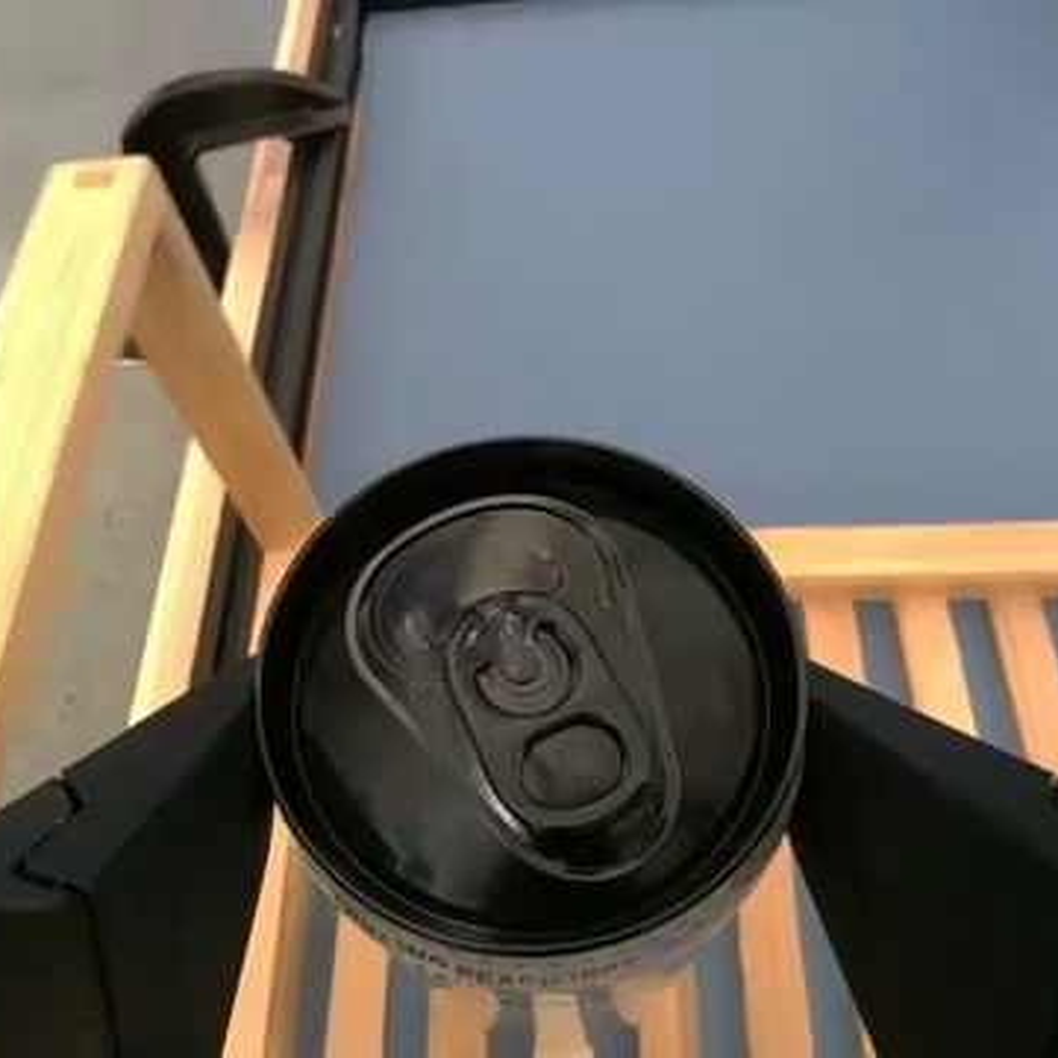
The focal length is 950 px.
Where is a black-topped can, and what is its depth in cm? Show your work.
Pixel: (536, 700)
Endpoints: (531, 439), (531, 991)
Apparent size = 991 - 439 = 552 px
Actual size ≈ 5.5 cm
Depth = focal length × actual size / apparent size = 950 × 5.5 / 552 = 9.5 cm
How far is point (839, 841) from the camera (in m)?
0.089
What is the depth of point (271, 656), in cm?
9.7
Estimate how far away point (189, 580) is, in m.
0.313
